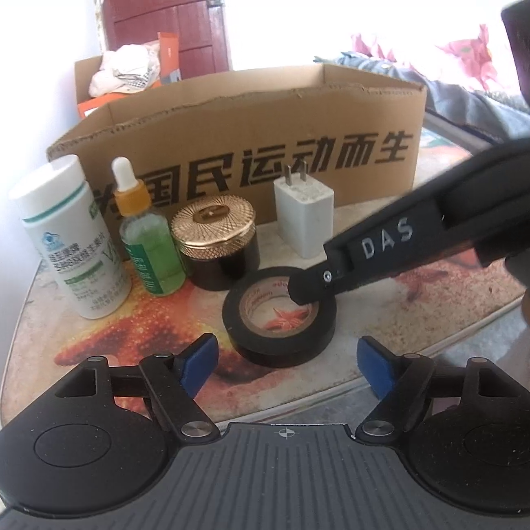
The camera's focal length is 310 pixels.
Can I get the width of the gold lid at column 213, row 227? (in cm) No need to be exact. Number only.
5

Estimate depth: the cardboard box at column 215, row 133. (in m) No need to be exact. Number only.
0.19

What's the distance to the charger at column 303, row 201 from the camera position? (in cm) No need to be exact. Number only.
19

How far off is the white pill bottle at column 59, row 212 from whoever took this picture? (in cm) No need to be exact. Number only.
13

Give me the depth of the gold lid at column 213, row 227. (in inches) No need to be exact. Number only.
7

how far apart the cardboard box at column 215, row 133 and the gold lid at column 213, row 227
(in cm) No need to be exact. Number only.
7

